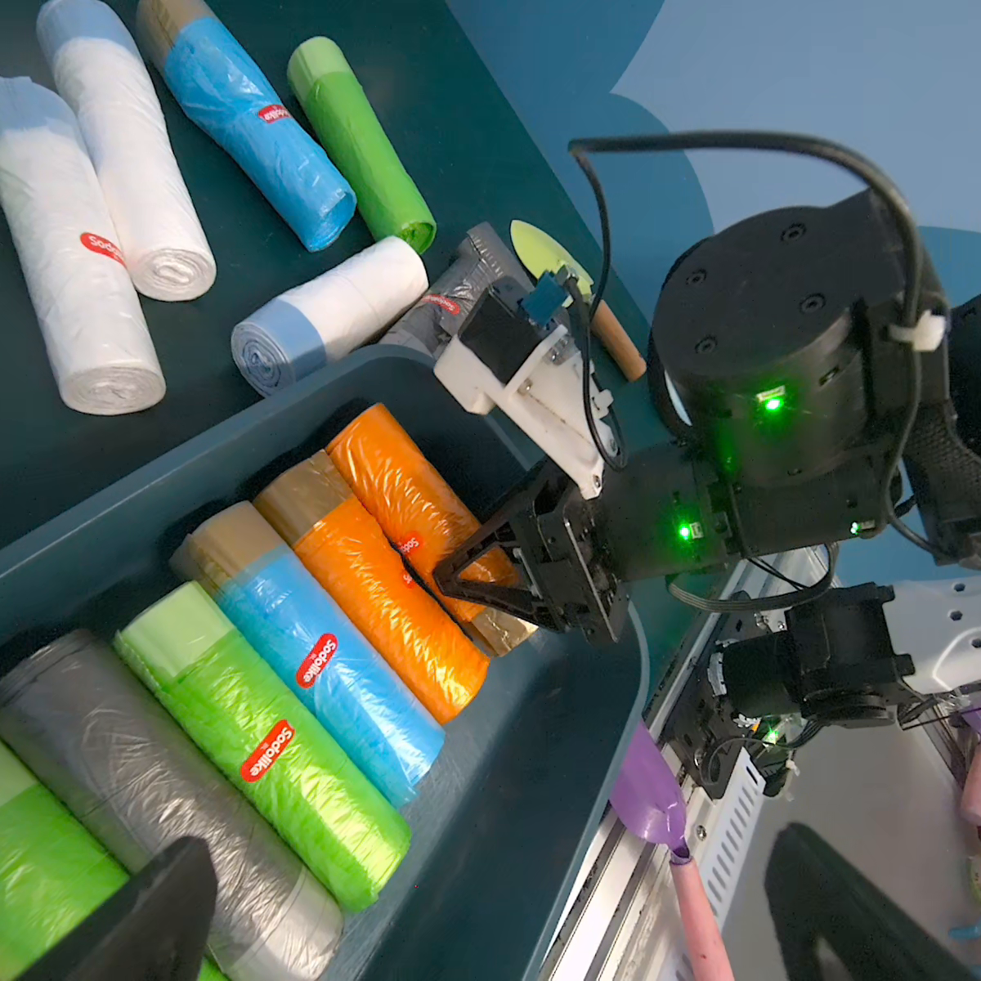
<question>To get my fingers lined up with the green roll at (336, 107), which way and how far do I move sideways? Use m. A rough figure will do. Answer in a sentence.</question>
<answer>Lining my fingers up with the green roll at (336, 107) takes a sideways move of 0.10 m left.</answer>
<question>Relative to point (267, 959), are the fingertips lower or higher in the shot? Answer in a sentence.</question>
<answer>In the shot, the fingertips appear higher than point (267, 959).</answer>
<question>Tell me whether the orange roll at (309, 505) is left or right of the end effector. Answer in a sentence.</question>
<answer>With respect to the fingers, the orange roll at (309, 505) is located on the left.</answer>
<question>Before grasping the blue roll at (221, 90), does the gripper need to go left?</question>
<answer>Yes.</answer>
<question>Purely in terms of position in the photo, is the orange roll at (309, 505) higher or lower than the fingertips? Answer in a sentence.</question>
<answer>The orange roll at (309, 505) is higher in the photo.</answer>
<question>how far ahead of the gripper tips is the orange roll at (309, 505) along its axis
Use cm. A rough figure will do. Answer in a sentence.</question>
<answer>The axial distance from the jaws to the orange roll at (309, 505) is 18 cm.</answer>
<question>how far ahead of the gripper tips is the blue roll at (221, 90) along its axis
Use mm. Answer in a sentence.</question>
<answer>For the fingertips to be even with the blue roll at (221, 90), the arm must advance 331 mm.</answer>
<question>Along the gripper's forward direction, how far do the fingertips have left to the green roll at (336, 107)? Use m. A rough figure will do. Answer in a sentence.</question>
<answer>In the gripper's forward direction, the gap from the tips to the green roll at (336, 107) measures 0.39 m.</answer>
